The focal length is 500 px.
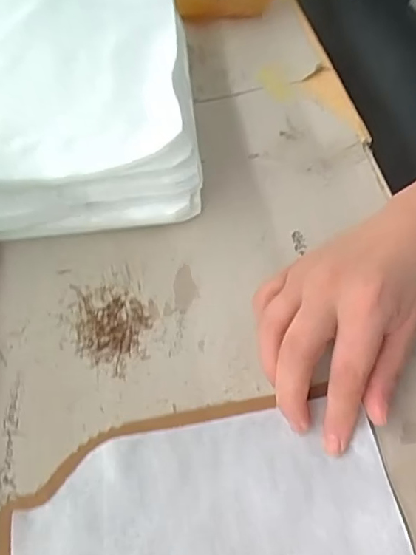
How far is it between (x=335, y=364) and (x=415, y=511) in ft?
0.293

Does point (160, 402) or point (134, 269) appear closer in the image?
point (160, 402)

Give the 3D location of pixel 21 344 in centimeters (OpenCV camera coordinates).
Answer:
(-12.6, 4.6, 33.4)

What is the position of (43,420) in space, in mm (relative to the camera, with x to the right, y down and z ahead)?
(-102, 89, 302)

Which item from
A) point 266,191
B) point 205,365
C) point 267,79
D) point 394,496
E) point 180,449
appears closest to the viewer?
point 394,496

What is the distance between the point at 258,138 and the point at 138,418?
249mm

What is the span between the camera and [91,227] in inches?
14.89

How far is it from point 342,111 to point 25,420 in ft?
1.128

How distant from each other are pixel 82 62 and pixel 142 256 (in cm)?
15.5

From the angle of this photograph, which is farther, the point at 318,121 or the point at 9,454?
the point at 318,121

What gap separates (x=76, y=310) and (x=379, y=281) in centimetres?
19.8

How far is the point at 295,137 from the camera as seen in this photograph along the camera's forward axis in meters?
0.430

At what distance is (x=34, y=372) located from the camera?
32.2 cm

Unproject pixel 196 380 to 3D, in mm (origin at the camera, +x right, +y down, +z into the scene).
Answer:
(-7, 66, 311)

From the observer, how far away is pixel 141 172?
34.3 cm

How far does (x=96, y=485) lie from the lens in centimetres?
27.5

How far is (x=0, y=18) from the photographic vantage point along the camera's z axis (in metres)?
0.427

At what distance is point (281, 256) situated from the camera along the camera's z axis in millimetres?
361

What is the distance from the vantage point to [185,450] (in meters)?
0.285

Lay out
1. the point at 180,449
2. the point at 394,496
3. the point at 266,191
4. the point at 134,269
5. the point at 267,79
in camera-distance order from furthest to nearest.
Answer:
1. the point at 267,79
2. the point at 266,191
3. the point at 134,269
4. the point at 180,449
5. the point at 394,496

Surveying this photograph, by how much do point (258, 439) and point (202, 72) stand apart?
34.2 centimetres

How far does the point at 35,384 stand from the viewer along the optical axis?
31.6 cm
